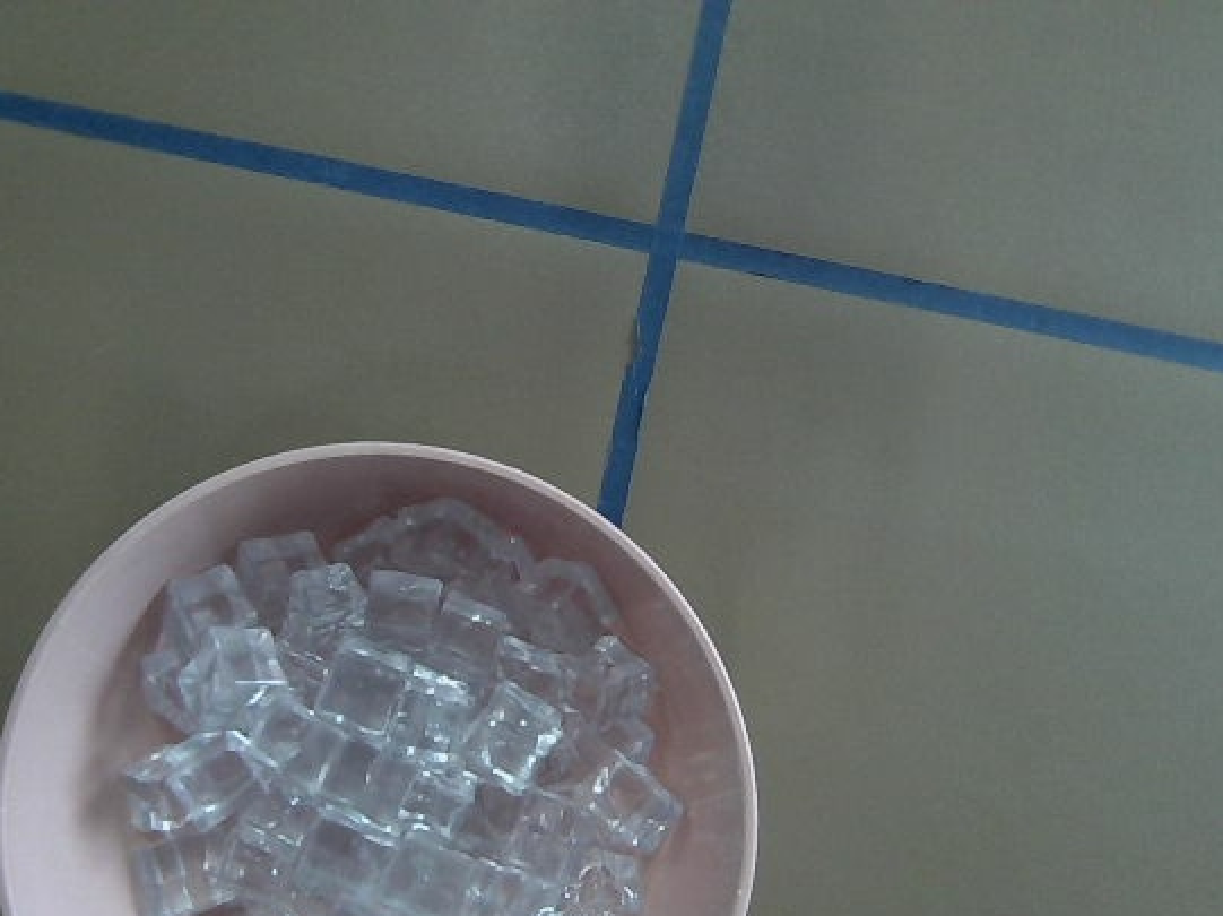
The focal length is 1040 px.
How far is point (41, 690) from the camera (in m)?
0.28
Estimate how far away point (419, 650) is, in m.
0.32
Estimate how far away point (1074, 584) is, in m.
0.38
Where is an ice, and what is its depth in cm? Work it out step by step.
Position in the image: (267, 564)
Endpoints: (250, 599), (296, 531)
Span in pixels = √((296 − 250)² + (599 − 531)²) = 82 px
True span ≈ 2.5 cm
Distance from the camera = focal length × true span / span in pixels = 1040 × 2.5 / 82 = 31.7 cm
